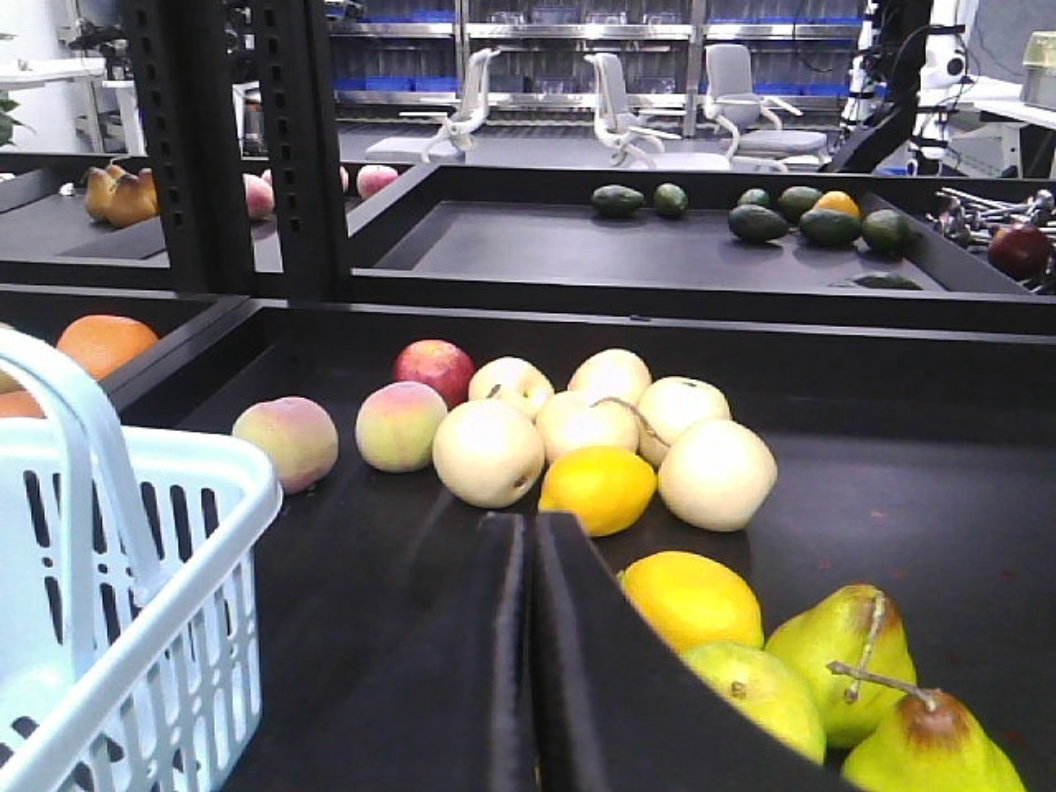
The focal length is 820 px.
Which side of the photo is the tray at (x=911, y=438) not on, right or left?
left
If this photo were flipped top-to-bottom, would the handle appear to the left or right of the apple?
left
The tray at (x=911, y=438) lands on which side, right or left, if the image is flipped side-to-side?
left
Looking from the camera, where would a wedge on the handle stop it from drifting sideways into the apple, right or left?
right
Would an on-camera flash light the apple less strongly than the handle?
yes
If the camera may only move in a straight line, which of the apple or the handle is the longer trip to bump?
the apple
